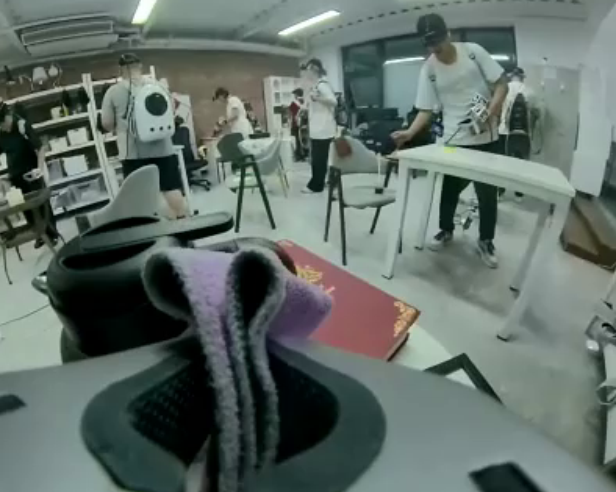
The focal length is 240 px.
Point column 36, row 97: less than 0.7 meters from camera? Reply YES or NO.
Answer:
NO
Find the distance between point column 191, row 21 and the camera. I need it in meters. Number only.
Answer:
2.6
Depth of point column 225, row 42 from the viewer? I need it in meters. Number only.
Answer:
3.3
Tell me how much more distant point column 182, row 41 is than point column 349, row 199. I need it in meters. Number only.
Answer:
1.2
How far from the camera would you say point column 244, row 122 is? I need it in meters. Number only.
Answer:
3.3
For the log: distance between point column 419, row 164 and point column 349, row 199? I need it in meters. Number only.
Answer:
0.5
